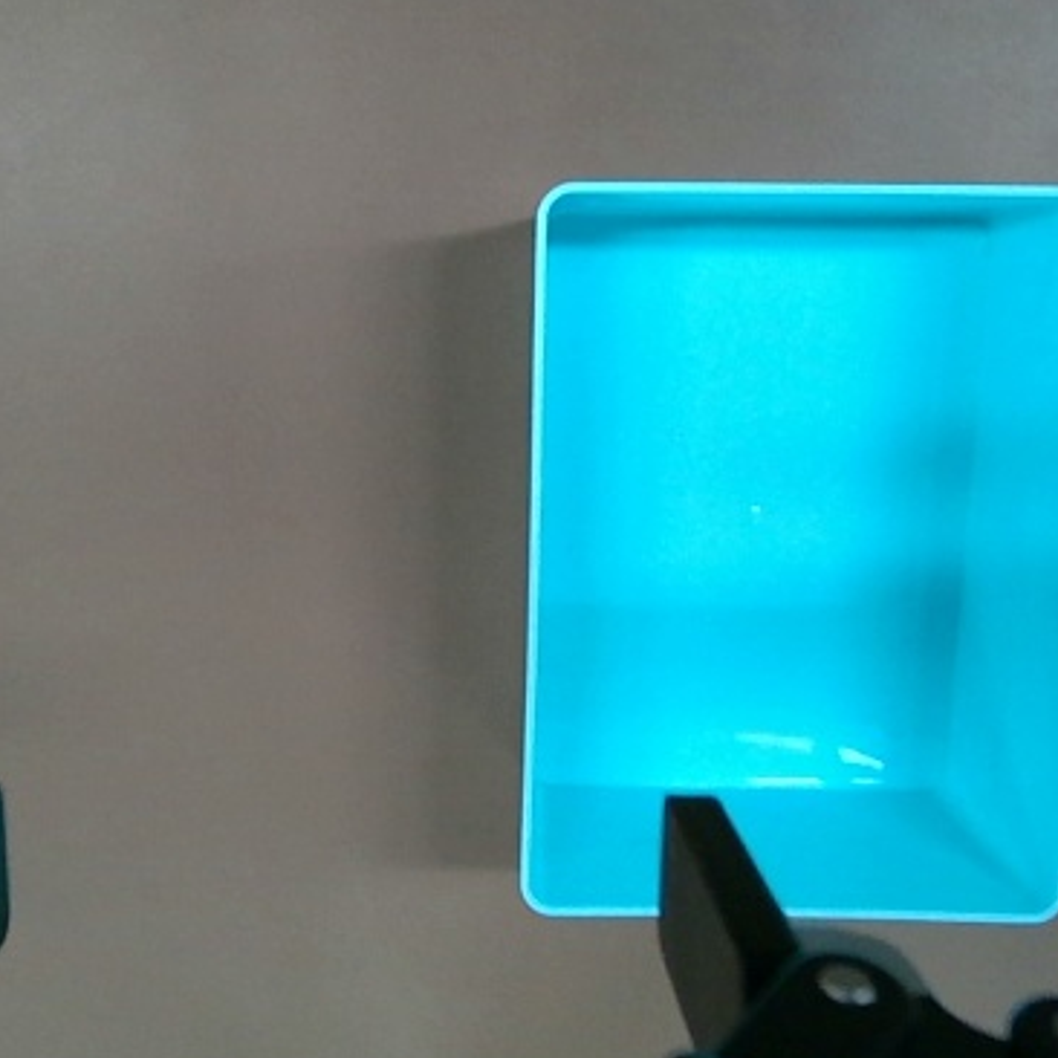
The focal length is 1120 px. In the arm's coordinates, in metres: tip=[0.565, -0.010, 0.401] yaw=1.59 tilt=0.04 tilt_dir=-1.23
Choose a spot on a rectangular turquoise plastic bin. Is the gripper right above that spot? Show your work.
Rectangular turquoise plastic bin: at (1050, 547)
Where the gripper would land: (420, 421)
Offset right in the image ~ 0.281 m
Offset up in the image ~ -0.047 m
Image right, in the arm's axes = (cos(yaw), sin(yaw)) = (cos(1.59), sin(1.59)) = (-0.019, 1.000)
Image up, in the arm's axes = (-sin(yaw), cos(yaw)) = (-1.000, -0.019)
Move = offset right * image right + offset up * image up = 0.281 * (-0.019, 1.000) + (-0.047) * (-1.000, -0.019) = (0.042, 0.282) m
Goal = tip + move = (0.565, -0.010) + (0.042, 0.282) = (0.607, 0.272) m
Length of the move = sqrt(0.042**2 + 0.282**2) = 0.285 m
Lined up (within 0.02 m)? 0.285 >= 0.02, so no
